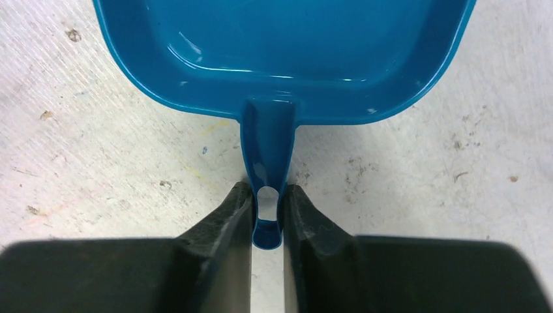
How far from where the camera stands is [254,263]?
18.2 cm

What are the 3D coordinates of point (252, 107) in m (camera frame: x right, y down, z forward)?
(-0.009, -0.020, 0.115)

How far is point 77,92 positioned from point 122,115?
0.02m

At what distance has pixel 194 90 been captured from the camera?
0.375 feet

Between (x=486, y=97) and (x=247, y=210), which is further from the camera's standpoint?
(x=486, y=97)

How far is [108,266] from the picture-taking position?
32mm

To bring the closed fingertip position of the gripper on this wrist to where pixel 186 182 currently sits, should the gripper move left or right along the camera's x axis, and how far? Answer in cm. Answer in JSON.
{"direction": "left", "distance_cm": 4.3}

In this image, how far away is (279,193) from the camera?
5.25 inches

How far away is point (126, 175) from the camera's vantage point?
0.15 m

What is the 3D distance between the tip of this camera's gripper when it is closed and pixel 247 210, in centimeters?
4.3

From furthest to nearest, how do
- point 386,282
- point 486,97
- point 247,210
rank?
point 486,97 > point 247,210 > point 386,282

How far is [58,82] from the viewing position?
0.12m

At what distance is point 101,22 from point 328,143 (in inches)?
4.13

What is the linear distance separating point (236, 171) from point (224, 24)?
0.07 metres

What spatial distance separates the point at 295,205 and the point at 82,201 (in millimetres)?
125

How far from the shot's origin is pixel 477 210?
160 millimetres

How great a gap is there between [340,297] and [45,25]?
0.14 m

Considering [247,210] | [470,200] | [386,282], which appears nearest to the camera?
[386,282]

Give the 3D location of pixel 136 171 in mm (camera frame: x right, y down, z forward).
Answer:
(-72, 8, 147)

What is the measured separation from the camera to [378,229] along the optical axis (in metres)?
0.17

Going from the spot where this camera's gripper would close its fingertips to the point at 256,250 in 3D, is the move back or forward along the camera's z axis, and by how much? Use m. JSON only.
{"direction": "forward", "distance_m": 0.028}

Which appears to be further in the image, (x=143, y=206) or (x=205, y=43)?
(x=143, y=206)

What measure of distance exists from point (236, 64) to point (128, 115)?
0.06 metres

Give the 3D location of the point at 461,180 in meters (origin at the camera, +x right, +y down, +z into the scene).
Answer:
(0.099, 0.013, 0.149)

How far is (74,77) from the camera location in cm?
12.3

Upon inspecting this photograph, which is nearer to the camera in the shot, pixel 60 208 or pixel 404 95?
pixel 404 95

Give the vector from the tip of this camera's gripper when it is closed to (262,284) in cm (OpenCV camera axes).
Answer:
(-0.5, 6.9, 4.2)
